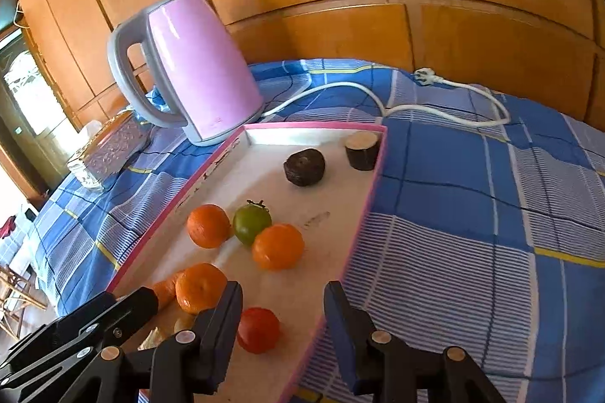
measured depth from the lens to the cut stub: 9 in.
